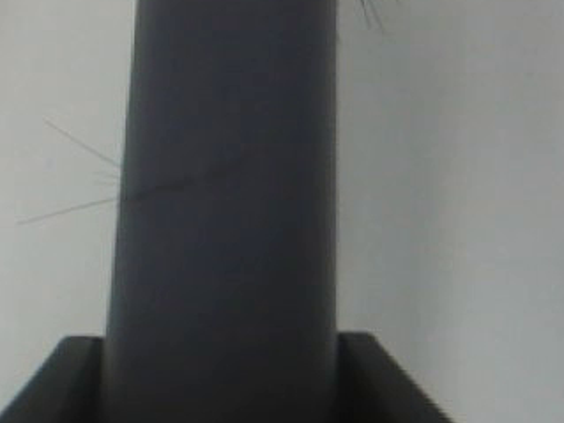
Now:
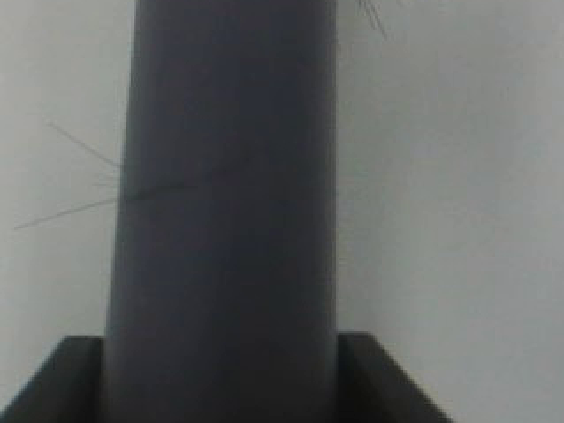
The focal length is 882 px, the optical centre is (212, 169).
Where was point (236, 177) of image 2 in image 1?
moved
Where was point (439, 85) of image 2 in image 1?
out of view
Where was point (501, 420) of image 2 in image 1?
[433, 138]
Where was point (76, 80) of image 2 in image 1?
out of view
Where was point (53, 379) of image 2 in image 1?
on the gripper
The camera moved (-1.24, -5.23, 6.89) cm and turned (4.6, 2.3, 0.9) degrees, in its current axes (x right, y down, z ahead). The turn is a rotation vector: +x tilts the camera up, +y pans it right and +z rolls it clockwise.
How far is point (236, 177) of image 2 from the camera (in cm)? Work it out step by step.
In image 1: it moved, so can't triangulate
Depth by eye ≈ 10.3 cm
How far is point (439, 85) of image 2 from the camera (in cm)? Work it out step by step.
In image 1: out of view, so can't triangulate
Depth by eye ≈ 23.3 cm
